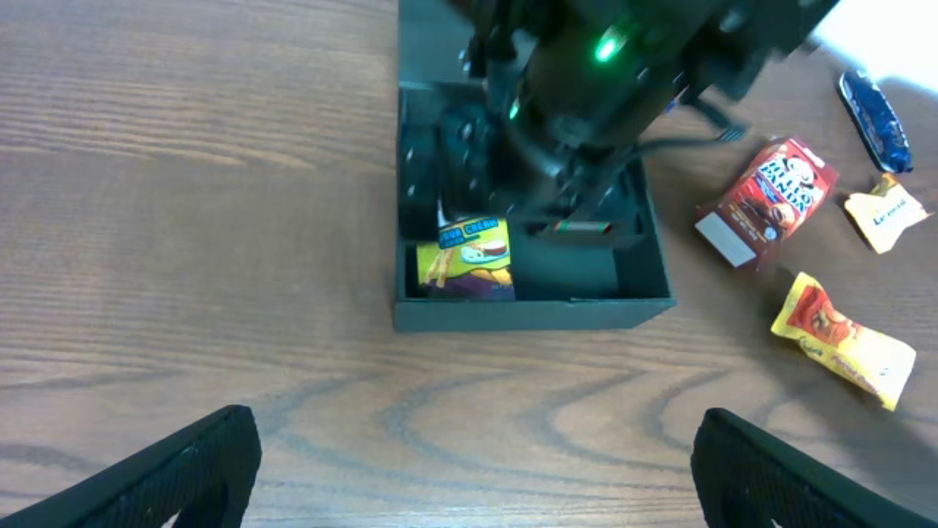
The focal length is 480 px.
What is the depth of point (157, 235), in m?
0.38
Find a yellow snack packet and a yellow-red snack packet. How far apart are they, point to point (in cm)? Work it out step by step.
Yellow snack packet: at (887, 211), depth: about 47.2 cm
Yellow-red snack packet: at (871, 358), depth: about 41.3 cm
Gap across the image: about 15.1 cm
Depth gap = 47.2 - 41.3 = 5.9 cm
Straight-line distance = sqrt(gap across the image^2 + depth gap^2) = sqrt(15.1^2 + 5.9^2) = 16.2 cm
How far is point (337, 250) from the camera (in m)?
0.40
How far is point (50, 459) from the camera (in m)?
0.32
